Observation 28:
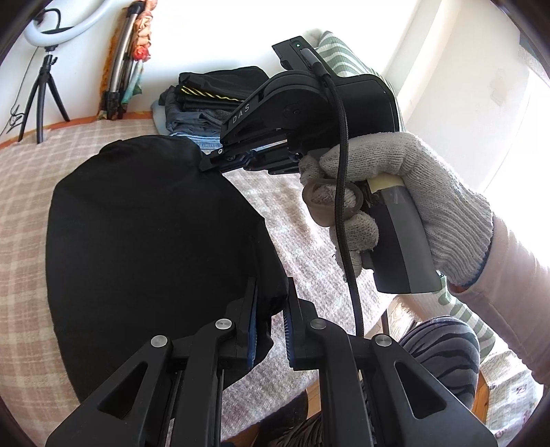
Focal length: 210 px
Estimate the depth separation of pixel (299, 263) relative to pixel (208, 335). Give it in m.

About 0.174 meters.

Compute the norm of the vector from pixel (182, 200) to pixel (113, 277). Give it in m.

About 0.093 meters.

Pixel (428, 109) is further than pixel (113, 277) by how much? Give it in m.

About 0.775 meters.

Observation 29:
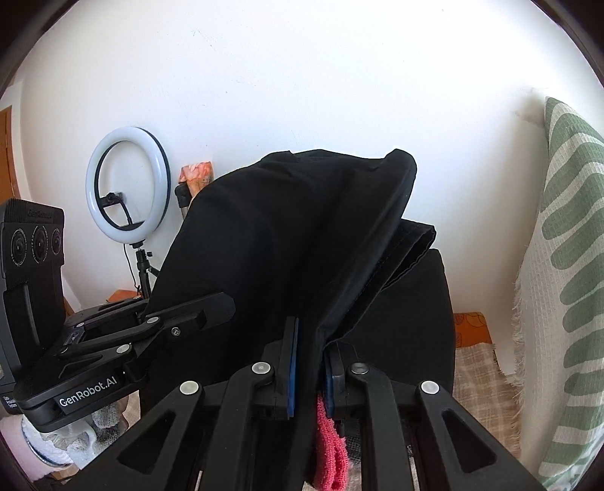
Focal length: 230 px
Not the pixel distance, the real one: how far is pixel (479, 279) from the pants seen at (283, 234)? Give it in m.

About 0.384 meters.

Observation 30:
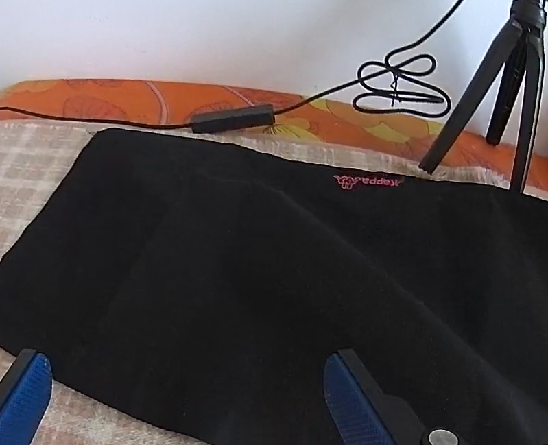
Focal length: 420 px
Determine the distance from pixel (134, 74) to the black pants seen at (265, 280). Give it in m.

About 0.289 meters.

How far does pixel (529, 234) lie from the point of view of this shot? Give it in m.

About 0.292 meters.

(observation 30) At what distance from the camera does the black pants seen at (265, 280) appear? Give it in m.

About 0.224 meters.

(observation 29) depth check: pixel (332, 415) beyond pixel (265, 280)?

No.

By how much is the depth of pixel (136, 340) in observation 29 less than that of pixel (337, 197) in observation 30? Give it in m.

0.204 meters.

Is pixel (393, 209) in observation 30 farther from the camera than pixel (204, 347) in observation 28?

Yes.

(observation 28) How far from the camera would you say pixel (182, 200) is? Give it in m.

About 0.182 meters.

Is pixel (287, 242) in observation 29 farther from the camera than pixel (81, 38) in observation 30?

No.

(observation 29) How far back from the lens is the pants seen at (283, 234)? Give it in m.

About 0.144 meters.

